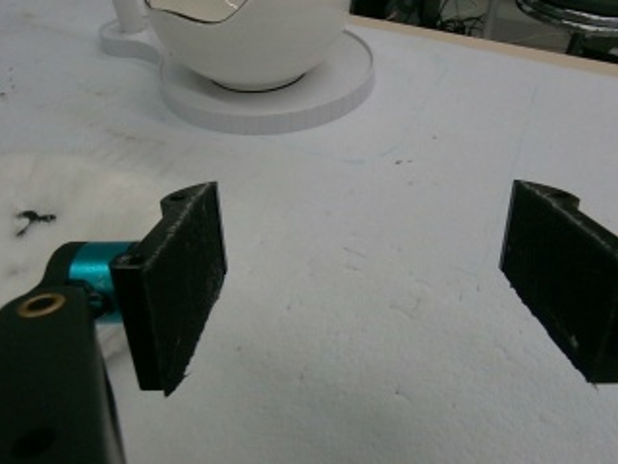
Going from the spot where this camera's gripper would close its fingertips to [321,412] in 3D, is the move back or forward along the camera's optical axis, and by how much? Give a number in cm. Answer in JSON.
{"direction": "forward", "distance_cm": 4.3}

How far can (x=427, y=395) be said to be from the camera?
0.157 m

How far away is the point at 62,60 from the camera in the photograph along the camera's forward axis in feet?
1.216

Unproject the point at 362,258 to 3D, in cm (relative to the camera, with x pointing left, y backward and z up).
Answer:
(-2.6, -20.4, -1.3)

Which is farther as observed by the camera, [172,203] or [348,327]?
[348,327]

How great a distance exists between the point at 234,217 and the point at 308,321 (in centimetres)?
7.7

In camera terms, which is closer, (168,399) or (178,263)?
(178,263)

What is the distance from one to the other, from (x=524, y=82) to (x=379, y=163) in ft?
0.528

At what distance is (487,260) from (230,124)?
18.1cm

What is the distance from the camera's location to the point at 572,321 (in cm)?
8.1

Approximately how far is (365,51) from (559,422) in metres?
0.291

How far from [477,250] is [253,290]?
4.37 inches

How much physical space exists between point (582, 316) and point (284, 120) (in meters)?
0.228

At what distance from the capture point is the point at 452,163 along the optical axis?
253mm

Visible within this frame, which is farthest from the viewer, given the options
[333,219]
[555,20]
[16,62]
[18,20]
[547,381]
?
[555,20]

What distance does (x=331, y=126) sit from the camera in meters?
0.286

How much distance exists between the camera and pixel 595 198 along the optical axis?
0.741 ft

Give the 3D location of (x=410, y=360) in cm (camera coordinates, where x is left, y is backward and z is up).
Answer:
(-4.1, -16.7, -5.2)

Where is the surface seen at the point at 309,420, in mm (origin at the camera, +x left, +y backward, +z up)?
(-1, -153, -69)

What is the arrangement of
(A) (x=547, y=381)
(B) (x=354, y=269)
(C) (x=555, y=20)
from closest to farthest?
1. (A) (x=547, y=381)
2. (B) (x=354, y=269)
3. (C) (x=555, y=20)

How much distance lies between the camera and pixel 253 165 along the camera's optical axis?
0.259 meters

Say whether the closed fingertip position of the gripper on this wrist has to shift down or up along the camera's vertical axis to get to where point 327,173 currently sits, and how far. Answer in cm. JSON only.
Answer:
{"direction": "up", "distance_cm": 4.2}

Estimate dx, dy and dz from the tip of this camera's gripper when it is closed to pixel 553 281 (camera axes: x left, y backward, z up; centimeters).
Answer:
(-3.8, 2.4, -0.4)

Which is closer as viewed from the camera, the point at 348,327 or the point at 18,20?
the point at 348,327

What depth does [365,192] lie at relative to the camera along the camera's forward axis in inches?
9.36

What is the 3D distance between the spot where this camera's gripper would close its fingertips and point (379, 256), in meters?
0.096

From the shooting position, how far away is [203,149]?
0.893 feet
